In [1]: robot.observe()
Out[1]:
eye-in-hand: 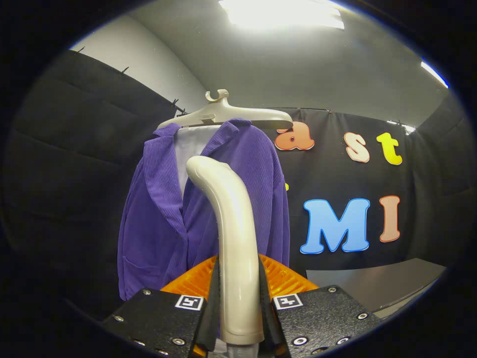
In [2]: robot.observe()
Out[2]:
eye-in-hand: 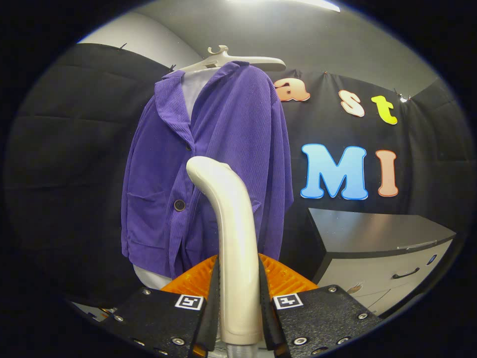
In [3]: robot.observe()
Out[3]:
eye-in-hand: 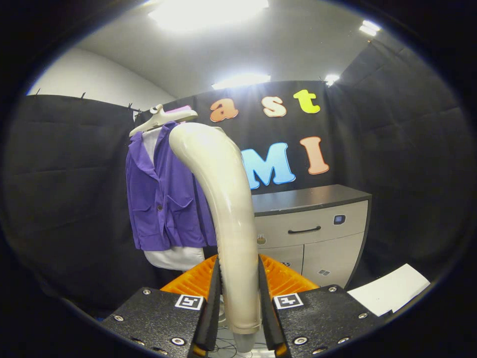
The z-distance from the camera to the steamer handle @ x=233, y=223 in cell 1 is 126mm.
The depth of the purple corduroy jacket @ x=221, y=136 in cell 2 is 282mm.
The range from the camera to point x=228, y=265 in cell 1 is 103mm.
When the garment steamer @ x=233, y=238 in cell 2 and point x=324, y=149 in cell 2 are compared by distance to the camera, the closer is the garment steamer @ x=233, y=238 in cell 2.
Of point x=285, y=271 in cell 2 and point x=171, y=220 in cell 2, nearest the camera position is point x=285, y=271 in cell 2.
